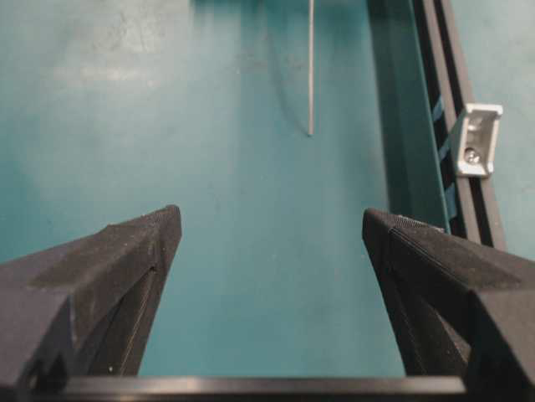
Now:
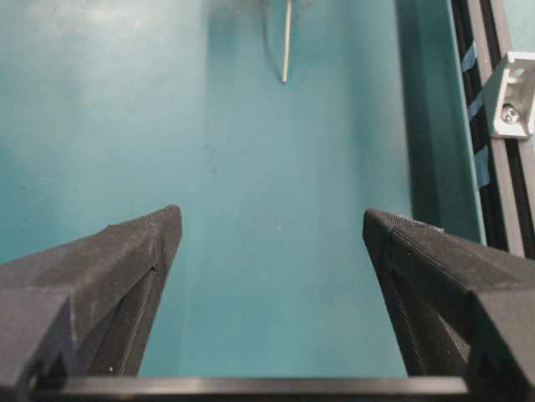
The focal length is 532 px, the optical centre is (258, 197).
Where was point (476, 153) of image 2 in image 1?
[446, 190]
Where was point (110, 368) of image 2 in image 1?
on the gripper
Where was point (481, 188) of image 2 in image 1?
[450, 220]
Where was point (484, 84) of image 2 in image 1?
[450, 131]
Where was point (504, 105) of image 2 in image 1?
[466, 149]
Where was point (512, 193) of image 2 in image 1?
[476, 223]
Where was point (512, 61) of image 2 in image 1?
[470, 111]
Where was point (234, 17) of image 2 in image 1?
[235, 77]
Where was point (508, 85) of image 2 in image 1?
[469, 131]
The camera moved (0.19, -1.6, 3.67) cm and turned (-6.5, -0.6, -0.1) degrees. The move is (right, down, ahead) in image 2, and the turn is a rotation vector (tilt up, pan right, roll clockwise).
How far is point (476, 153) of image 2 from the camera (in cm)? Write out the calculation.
Same point in image 1: (446, 190)
Lens distortion: small
Without the rotation = (446, 190) rotated by (6.5, 0.6, 0.1) degrees = (454, 129)
Shift in y = 129 - 153 = -24 px
Pixels from centre = 129 - 197 = -68 px
Depth = (focal length × move down - pixels from centre × move ahead) / shift = (532 × (-1.6) - (-68) × 3.67) / (-24) = (-851.2 - (-249.56)) / (-24) = -601.64 / (-24) = 25.1 cm
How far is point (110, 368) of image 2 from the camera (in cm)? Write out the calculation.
Same point in image 1: it moves with the camera, so can't triangulate
Estimated depth ≈ 12.3 cm
